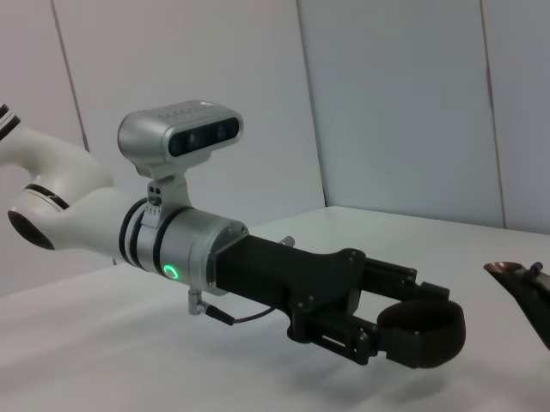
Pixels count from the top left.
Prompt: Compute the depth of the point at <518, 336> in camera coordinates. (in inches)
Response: 15.3 in.

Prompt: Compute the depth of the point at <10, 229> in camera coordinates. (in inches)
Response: 28.9 in.

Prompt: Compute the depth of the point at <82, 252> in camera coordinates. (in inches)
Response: 30.9 in.

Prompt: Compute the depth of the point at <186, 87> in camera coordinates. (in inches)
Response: 32.5 in.

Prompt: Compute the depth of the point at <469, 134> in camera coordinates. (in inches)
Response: 26.2 in.

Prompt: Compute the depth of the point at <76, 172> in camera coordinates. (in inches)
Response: 16.7 in.

